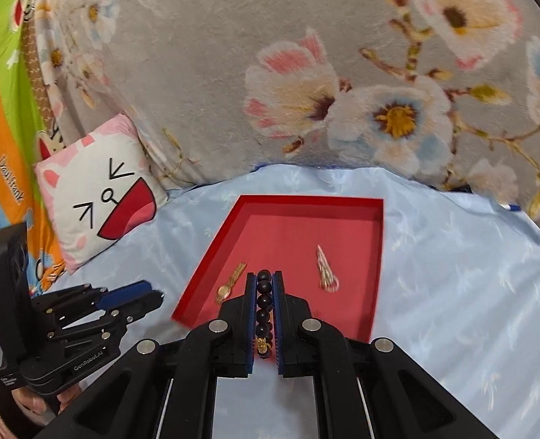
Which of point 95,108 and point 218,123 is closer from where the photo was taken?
point 218,123

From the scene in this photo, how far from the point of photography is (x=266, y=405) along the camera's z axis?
0.664 feet

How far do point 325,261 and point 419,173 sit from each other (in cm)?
24.3

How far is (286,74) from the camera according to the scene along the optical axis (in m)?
0.304

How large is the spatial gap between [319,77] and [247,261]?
11.98 inches

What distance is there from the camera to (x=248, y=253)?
378 mm

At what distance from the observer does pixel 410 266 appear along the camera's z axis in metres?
0.281

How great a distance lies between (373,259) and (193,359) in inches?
11.65

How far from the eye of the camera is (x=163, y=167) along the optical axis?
627 millimetres

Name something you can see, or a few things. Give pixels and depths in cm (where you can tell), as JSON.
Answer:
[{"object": "cat-face cushion", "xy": [102, 203], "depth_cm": 47.6}, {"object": "dark beaded bracelet", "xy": [264, 311]}, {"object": "light blue cloth", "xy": [471, 271]}]

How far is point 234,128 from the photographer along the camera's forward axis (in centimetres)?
43.3

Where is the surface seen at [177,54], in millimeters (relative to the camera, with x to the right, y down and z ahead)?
(-165, -297, 320)

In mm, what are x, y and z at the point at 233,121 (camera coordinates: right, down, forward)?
(-71, -190, 420)

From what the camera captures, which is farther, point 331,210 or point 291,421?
point 331,210

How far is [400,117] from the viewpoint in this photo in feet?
0.945

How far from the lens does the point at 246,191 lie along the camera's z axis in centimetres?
49.1

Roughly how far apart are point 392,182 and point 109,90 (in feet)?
2.322

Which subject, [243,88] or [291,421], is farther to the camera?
[243,88]
